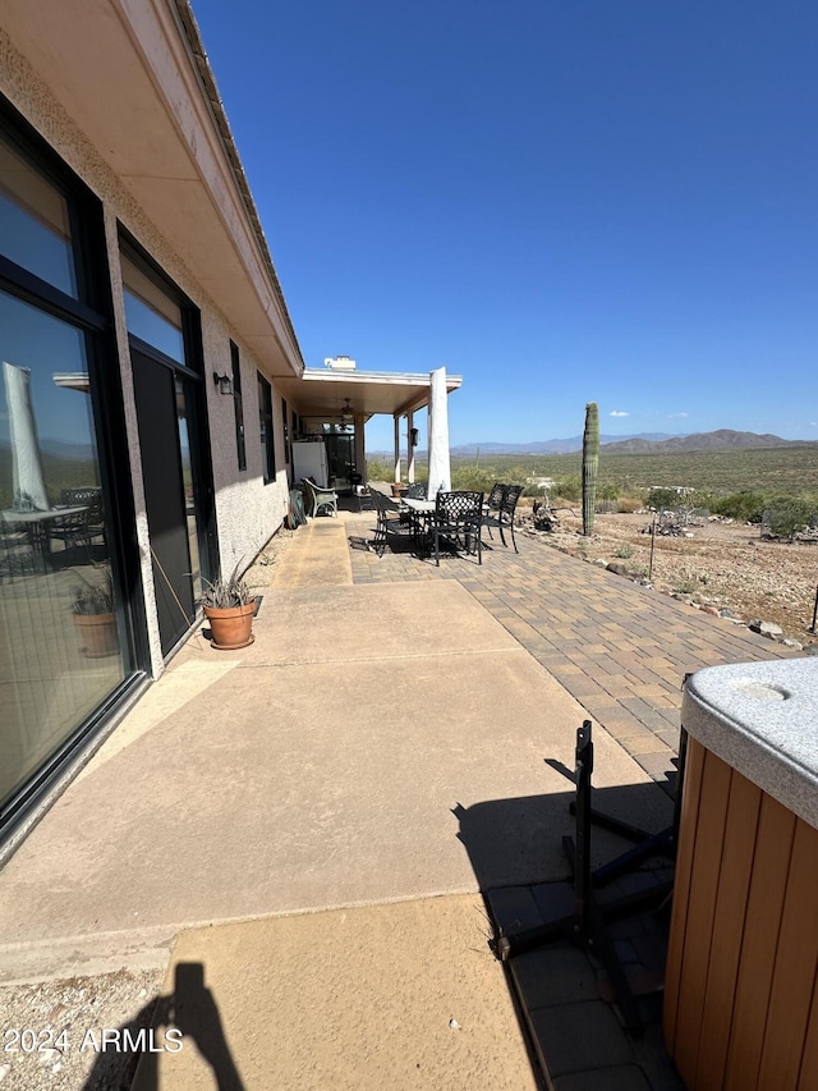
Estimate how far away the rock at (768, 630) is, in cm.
462.3
